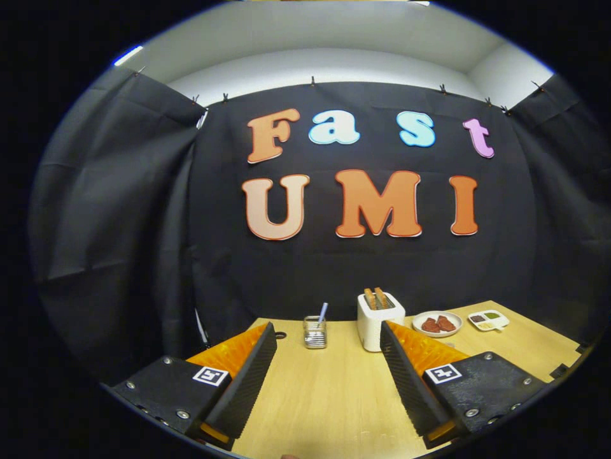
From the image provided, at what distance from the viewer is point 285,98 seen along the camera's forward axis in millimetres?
930

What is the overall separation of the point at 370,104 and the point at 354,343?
1203 mm

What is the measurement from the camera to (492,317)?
1.623 ft

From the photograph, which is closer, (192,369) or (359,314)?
(192,369)

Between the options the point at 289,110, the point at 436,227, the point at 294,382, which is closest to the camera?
the point at 294,382

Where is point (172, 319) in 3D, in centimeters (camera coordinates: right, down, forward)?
(-64.1, 46.1, 74.0)

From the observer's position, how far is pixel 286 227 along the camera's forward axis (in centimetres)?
86.6

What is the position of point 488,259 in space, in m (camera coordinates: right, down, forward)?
(0.887, 0.157, 0.718)

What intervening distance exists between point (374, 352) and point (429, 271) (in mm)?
473

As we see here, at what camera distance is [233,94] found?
107.3 cm

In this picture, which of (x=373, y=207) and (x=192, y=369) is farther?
(x=373, y=207)

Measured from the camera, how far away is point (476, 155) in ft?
2.42

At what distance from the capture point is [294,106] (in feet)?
3.00

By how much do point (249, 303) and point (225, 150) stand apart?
88.5 cm

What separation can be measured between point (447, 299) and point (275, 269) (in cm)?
80.4

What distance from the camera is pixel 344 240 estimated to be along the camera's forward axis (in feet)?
2.69

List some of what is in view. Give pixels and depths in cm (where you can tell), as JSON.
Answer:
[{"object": "round white plate", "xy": [436, 324], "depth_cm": 58.6}, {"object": "small white divided dish", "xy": [488, 319], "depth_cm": 49.6}, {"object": "light wooden table", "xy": [330, 394]}, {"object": "small clear glass cup", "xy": [314, 331]}, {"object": "white toaster", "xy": [375, 320], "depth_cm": 51.5}]

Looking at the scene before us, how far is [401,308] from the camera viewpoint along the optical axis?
0.52m
